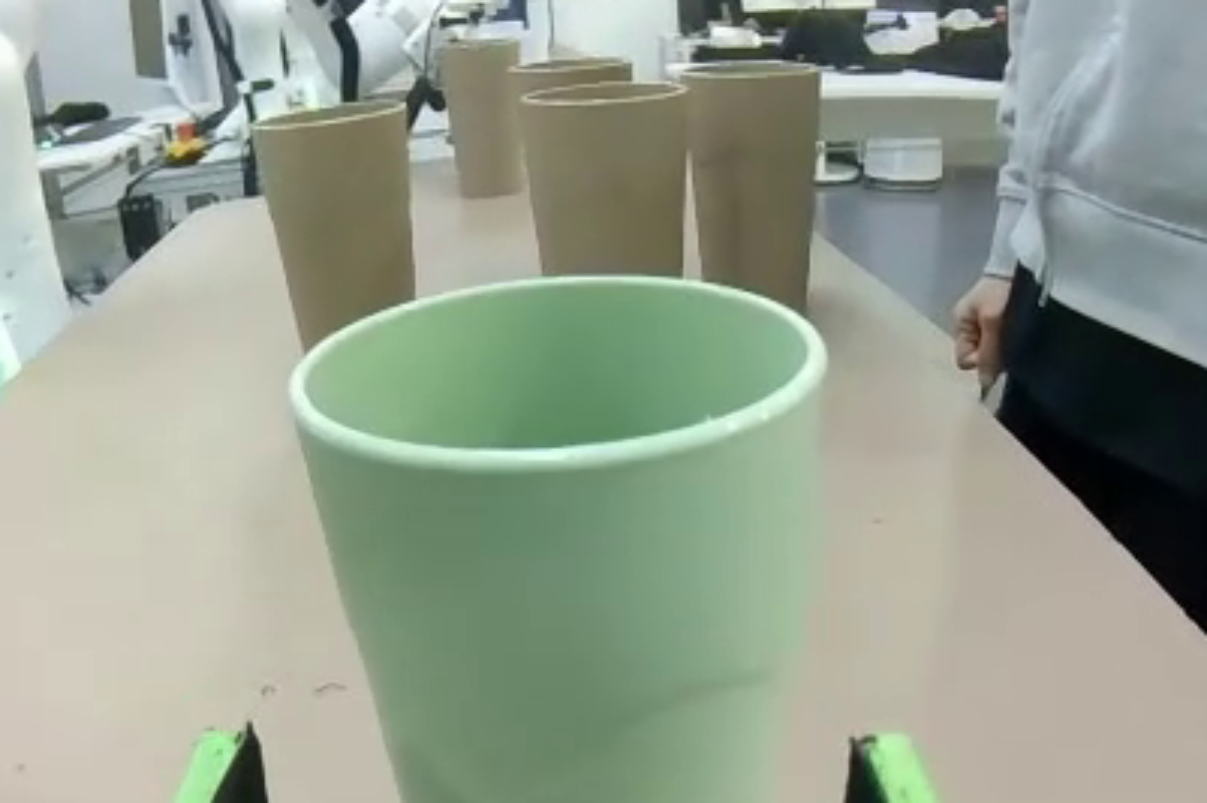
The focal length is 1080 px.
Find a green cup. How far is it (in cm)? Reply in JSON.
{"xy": [570, 654], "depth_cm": 13.9}
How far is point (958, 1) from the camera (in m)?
5.423
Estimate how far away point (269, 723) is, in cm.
35.5
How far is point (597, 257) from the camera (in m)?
0.557
